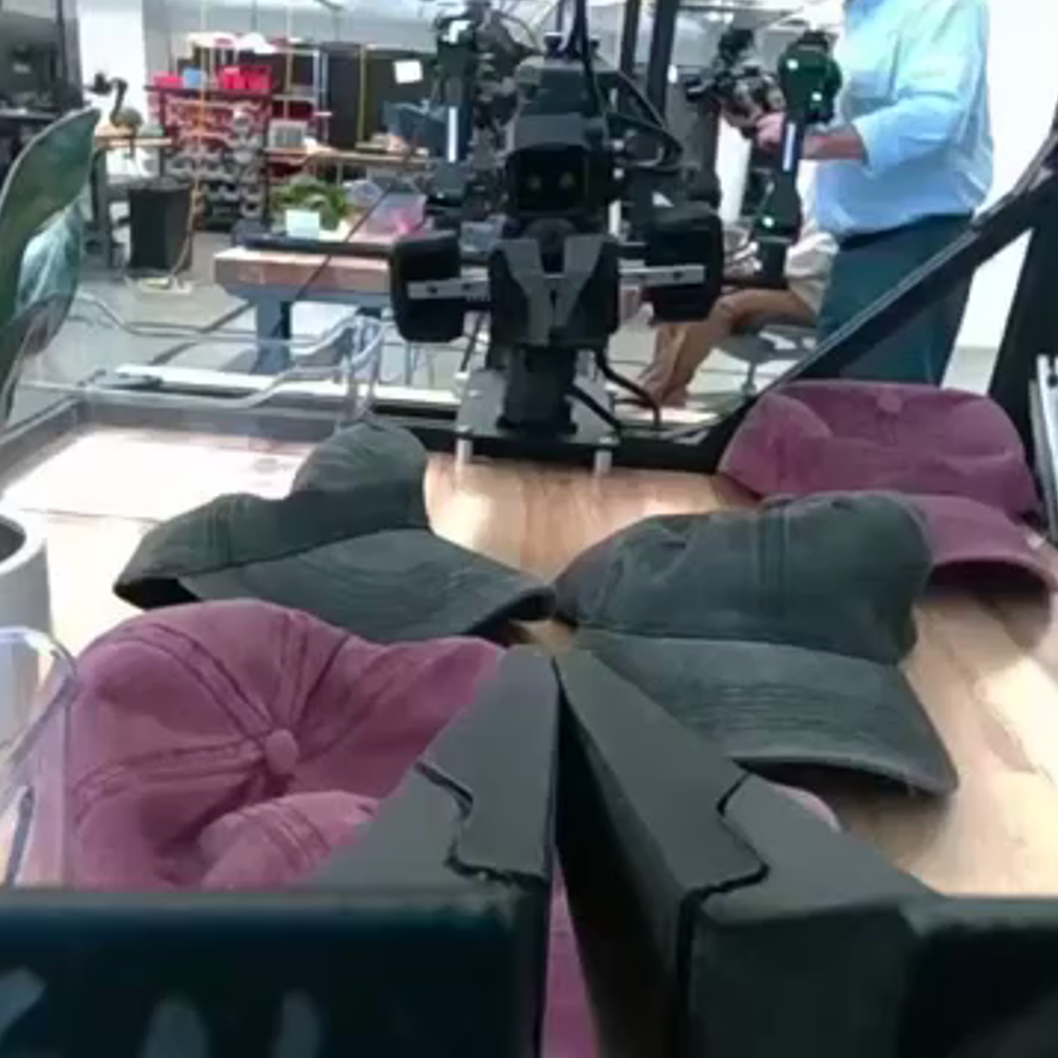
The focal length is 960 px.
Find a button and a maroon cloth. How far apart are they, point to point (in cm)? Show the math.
Button: pixel (279, 746), depth: about 34.3 cm
Maroon cloth: pixel (923, 441), depth: about 67.3 cm
Gap in the image plane: about 41.0 cm
Depth gap = 67.3 - 34.3 = 33.0 cm
Total distance = sqrt(gap in the image plane^2 + depth gap^2) = sqrt(41.0^2 + 33.0^2) = 52.6 cm
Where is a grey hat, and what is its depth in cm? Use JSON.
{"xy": [740, 610], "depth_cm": 45.6}
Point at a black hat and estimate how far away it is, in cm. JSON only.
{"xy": [332, 551], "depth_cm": 45.5}
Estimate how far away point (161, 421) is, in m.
0.714
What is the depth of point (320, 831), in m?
0.292
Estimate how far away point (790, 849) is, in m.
0.063
